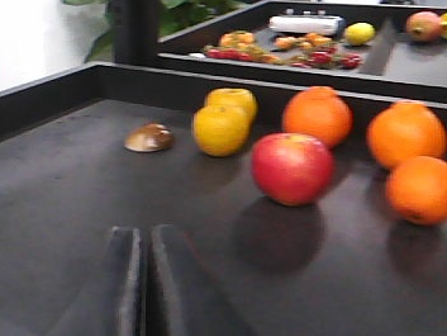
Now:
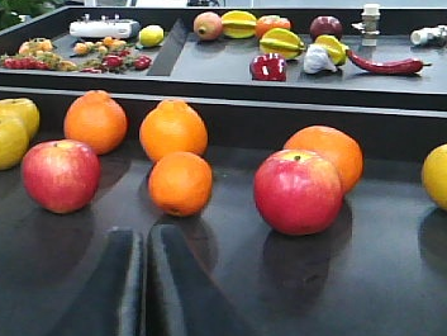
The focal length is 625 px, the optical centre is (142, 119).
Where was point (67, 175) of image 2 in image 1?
[301, 168]
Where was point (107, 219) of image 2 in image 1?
[337, 218]
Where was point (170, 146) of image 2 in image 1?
[404, 150]
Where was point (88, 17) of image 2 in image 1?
[290, 12]
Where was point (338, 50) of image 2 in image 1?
out of view
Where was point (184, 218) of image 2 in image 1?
[425, 227]
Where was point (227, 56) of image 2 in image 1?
out of view
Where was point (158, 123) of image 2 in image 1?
[392, 125]
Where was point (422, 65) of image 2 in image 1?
out of view
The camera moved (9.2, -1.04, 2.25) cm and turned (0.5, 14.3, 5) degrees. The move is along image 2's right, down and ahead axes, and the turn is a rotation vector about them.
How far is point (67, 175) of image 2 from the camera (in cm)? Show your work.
Match in image 1: (301, 168)
Lens distortion: small
Without the rotation = (301, 168) rotated by (-0.5, -14.3, -5) degrees = (146, 165)
Shift in x = 146 - 67 = 79 px
Pixels from centre = 146 - 142 = 4 px
Depth = (focal length * move right - pixels from centre * move ahead) / shift = (625 * 9.2 - 4 * 2.25) / 79 = (5750 - 9) / 79 = 5741 / 79 = 72.7 cm
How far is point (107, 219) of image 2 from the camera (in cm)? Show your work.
Match in image 1: (337, 218)
Lens distortion: small
Without the rotation = (337, 218) rotated by (-0.5, -14.3, -5) degrees = (183, 209)
Shift in x = 183 - 107 = 76 px
Pixels from centre = 183 - 142 = 41 px
Depth = (focal length * move right - pixels from centre * move ahead) / shift = (625 * 9.2 - 41 * 2.25) / 76 = (5750 - 92.25) / 76 = 5657.75 / 76 = 74.4 cm
